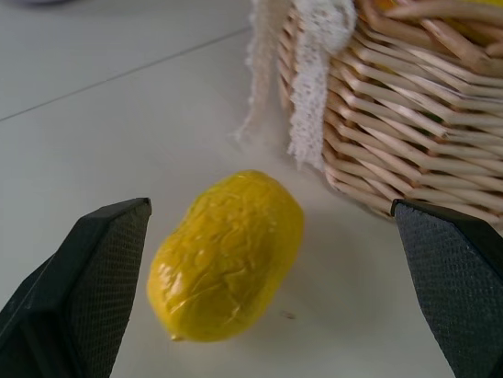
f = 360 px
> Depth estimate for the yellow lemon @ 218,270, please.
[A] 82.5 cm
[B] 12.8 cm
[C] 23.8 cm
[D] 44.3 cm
B
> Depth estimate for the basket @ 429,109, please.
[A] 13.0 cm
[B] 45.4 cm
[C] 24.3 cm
A
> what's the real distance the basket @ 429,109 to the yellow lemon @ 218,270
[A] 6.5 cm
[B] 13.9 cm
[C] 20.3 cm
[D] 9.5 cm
D
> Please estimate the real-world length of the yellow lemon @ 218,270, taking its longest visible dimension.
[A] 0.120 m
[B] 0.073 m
B
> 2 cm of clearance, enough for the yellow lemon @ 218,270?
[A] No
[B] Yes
A
